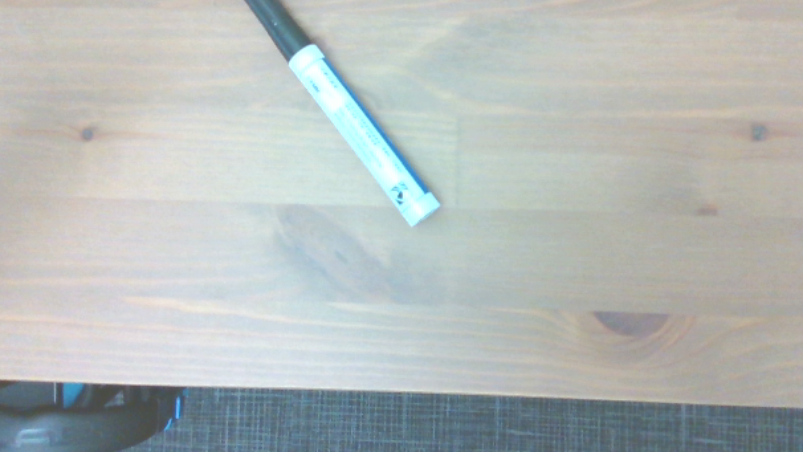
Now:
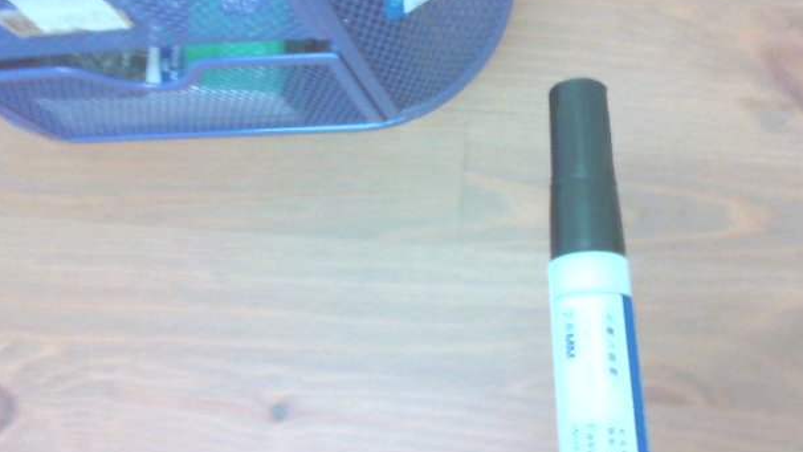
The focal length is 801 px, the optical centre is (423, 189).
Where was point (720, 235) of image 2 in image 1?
out of view
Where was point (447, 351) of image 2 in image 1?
[207, 85]
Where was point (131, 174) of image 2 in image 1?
out of view
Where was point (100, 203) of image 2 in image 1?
out of view
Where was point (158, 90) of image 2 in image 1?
out of view
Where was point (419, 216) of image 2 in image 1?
out of view
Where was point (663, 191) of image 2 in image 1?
out of view
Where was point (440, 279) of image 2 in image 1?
[201, 34]
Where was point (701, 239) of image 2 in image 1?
out of view
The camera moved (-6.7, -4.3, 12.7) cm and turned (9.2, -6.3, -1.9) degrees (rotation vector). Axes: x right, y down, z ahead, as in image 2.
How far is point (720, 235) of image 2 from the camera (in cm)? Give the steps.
Match in image 1: out of view, so can't triangulate
Depth by eye ≈ 25.7 cm
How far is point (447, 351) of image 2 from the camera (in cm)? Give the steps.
Match in image 1: (207, 85)
Lens distortion: small
Without the rotation = (207, 85) rotated by (-9.2, 6.3, 1.9) degrees = (302, 210)
Shift in x = 302 − 447 = -145 px
Pixels from centre = 302 − 423 = -121 px
Depth = (focal length × move right − pixels from centre × move ahead) / shift = (801 × (-6.7) − (-121) × 12.7) / (-145) = (-5366.7 − (-1536.7)) / (-145) = -3830 / (-145) = 26.4 cm
